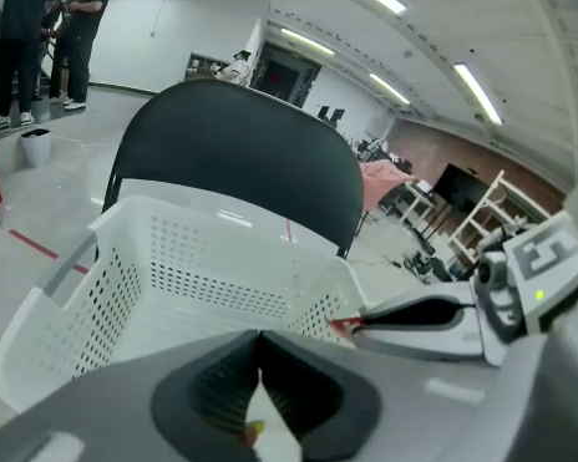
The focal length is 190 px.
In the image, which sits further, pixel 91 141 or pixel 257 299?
pixel 91 141

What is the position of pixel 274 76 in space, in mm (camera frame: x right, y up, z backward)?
(-265, 4601, -4707)

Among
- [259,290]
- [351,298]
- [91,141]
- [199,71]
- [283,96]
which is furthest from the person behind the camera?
[283,96]

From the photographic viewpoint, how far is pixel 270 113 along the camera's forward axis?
278mm

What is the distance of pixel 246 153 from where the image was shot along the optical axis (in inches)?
11.10

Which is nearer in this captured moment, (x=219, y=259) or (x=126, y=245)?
(x=126, y=245)

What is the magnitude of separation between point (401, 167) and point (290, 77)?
158.06 inches

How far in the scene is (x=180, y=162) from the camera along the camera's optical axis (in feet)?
0.820

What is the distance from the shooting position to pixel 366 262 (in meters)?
1.757

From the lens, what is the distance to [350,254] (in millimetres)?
1711

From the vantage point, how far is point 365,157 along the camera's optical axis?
339.3 cm

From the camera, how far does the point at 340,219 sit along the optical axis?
0.347m

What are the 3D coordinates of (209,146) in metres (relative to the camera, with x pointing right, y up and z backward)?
(-0.119, 0.133, -0.259)

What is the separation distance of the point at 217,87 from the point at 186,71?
13.062ft

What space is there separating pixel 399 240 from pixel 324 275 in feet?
10.041

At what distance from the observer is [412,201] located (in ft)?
13.829

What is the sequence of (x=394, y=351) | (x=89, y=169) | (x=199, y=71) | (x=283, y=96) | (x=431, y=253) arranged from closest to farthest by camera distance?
(x=394, y=351), (x=89, y=169), (x=199, y=71), (x=431, y=253), (x=283, y=96)

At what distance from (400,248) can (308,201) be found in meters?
2.800

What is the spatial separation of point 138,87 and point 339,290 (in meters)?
4.785

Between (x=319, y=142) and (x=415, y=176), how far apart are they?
5520 mm

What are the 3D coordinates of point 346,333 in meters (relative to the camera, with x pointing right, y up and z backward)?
(0.056, -0.094, -0.162)

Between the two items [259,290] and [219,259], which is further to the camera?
[259,290]

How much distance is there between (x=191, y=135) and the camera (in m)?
0.244
